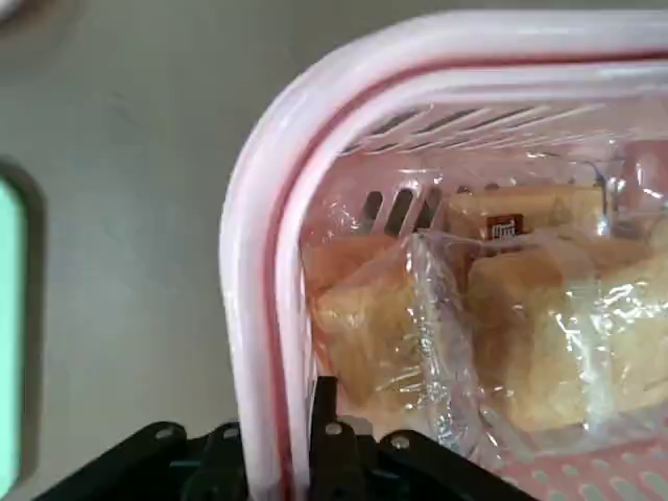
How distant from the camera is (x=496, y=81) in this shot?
0.247 ft

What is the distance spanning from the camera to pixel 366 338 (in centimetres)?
19.2

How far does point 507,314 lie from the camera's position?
0.18 metres

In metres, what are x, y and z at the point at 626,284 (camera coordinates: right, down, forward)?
(0.130, 0.014, 0.179)

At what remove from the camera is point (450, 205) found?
0.22 m

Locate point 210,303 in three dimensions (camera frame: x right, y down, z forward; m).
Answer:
(-0.089, 0.036, 0.288)

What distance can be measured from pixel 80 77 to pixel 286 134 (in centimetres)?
25.5

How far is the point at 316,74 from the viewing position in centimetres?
7.5

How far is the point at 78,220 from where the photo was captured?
10.95 inches

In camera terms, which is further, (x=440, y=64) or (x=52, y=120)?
(x=52, y=120)

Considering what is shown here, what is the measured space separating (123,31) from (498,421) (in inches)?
12.26

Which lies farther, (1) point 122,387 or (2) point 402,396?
(1) point 122,387

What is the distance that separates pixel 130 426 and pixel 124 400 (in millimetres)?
22

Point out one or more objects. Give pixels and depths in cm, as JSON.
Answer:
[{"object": "packs", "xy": [501, 314], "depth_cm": 18.0}]

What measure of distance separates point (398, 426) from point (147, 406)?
0.661 feet

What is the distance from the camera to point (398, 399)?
19.9 centimetres

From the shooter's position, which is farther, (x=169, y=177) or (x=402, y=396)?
(x=169, y=177)

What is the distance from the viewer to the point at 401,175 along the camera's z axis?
8.78 inches
